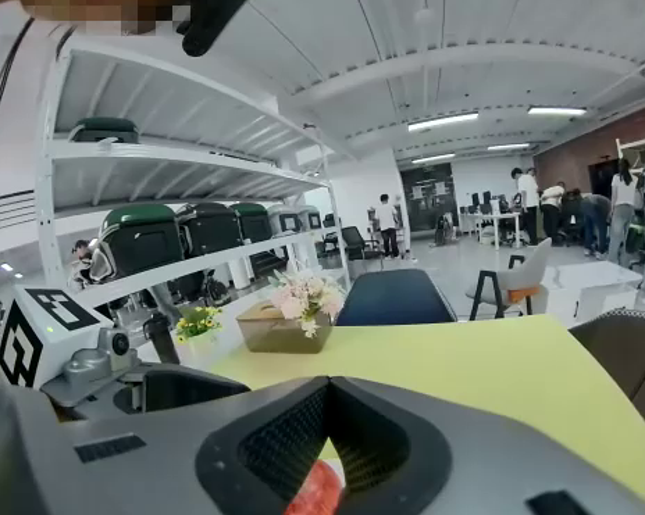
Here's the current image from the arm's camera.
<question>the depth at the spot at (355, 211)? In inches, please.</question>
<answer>213.9</answer>
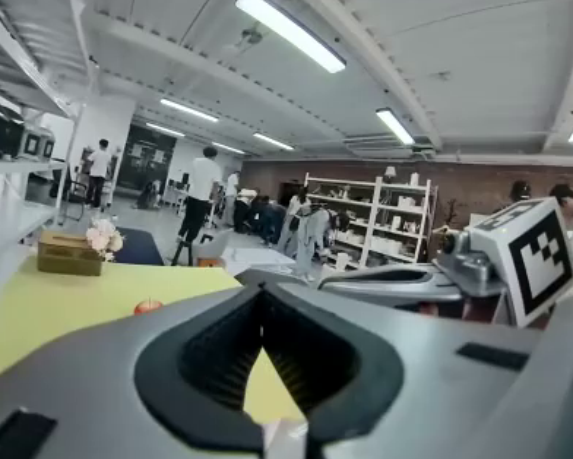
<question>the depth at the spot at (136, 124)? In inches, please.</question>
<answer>170.7</answer>
